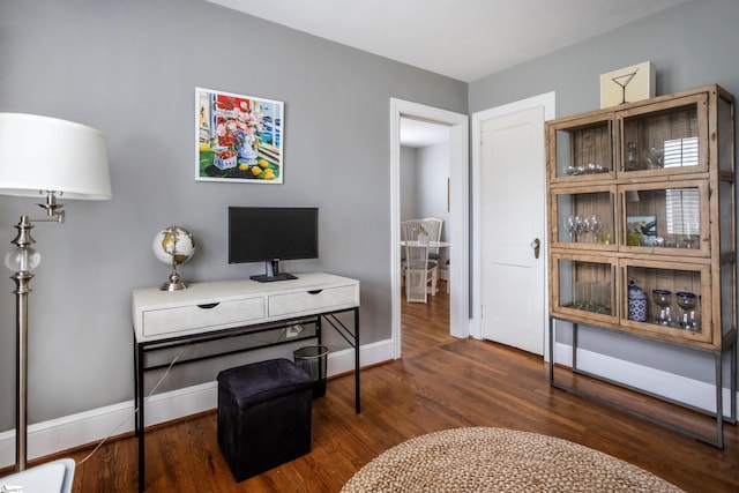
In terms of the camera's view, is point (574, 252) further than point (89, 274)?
Yes

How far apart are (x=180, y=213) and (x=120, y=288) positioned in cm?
53

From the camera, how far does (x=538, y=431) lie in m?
2.15

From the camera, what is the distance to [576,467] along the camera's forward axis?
1.78 metres

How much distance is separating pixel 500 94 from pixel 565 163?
1.00 meters

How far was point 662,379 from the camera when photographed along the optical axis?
255 centimetres

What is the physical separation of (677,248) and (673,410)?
3.46ft

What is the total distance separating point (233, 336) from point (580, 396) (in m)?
2.36

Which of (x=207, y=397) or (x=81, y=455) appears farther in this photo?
(x=207, y=397)

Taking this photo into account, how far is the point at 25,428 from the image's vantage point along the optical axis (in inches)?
58.4

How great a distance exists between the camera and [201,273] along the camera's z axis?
2354 millimetres

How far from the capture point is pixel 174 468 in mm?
1843

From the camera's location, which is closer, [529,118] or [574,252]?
[574,252]

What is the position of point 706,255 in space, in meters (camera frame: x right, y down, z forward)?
(1.83, 0.05, 2.06)

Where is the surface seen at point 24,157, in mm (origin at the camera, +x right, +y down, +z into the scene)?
(-1233, -318, 1353)

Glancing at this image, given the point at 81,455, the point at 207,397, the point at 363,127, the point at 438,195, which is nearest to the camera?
the point at 81,455

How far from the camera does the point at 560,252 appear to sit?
2.70 m

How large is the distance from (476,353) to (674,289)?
157 cm

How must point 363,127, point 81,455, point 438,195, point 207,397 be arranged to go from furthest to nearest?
point 438,195 → point 363,127 → point 207,397 → point 81,455

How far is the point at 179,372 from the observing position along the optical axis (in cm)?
229

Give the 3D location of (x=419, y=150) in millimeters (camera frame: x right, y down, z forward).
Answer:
(986, -1881, 7422)

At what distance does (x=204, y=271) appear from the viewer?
2.37 metres

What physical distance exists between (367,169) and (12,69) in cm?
214
